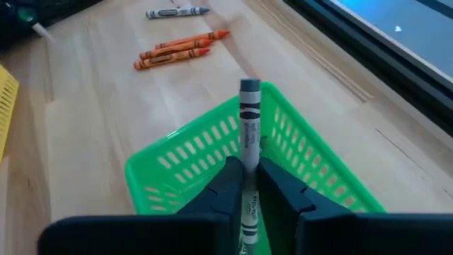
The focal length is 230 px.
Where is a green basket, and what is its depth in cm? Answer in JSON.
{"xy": [172, 169], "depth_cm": 16.6}
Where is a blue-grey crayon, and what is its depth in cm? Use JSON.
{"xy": [177, 13], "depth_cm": 30.8}
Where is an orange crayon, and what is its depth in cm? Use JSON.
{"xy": [185, 55], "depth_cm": 26.4}
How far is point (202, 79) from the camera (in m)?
0.25
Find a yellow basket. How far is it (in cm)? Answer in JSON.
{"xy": [8, 82], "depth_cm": 28.1}
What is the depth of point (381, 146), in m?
0.18
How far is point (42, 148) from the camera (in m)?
0.24
